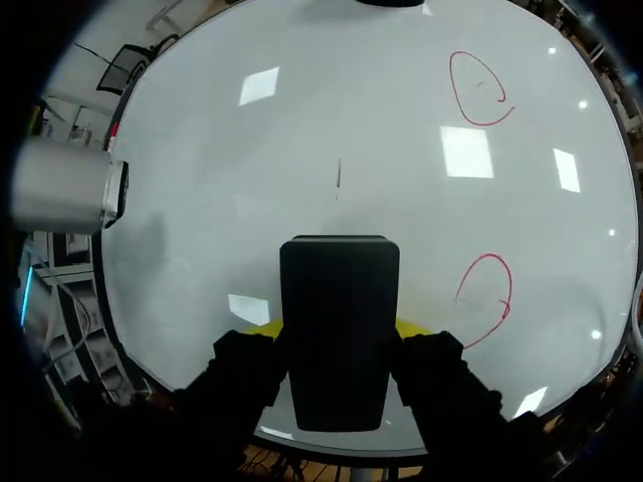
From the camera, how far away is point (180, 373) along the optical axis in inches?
6.25

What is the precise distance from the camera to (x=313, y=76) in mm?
119

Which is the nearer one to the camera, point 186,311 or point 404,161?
point 404,161

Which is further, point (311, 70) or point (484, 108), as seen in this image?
point (311, 70)

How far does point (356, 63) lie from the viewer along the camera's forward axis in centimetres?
11.3

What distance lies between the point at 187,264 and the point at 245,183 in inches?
3.40

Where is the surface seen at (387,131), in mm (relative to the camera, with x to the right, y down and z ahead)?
(32, -66, 111)

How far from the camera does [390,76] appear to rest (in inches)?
4.28

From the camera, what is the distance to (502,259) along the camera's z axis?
9.9 cm

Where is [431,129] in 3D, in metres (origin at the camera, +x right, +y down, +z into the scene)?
(0.059, -0.068, 0.106)

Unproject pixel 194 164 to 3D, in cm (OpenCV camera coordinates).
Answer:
(-11.7, -6.5, 14.1)

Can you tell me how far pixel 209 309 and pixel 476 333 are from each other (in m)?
0.193

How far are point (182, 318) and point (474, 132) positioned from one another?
0.902ft

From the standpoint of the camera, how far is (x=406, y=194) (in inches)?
4.35

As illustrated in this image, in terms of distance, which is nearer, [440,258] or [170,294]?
[440,258]

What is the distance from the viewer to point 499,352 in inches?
3.86

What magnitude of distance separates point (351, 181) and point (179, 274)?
0.528 ft

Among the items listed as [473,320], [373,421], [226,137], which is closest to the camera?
[373,421]

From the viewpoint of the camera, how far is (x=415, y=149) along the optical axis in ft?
0.356

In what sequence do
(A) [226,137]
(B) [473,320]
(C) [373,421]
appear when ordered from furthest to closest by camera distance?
(A) [226,137], (B) [473,320], (C) [373,421]

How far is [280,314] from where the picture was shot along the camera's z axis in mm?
128

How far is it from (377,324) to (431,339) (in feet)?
0.083
